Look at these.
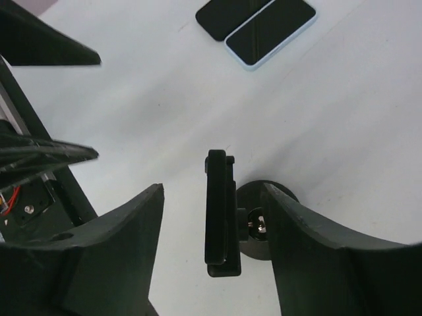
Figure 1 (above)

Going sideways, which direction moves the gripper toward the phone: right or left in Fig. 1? right
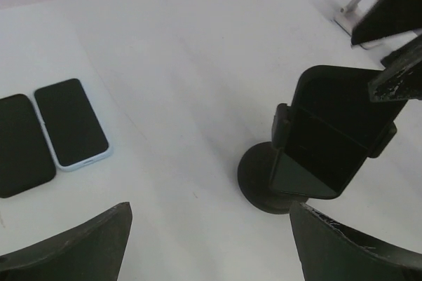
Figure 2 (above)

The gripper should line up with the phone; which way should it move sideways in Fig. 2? left
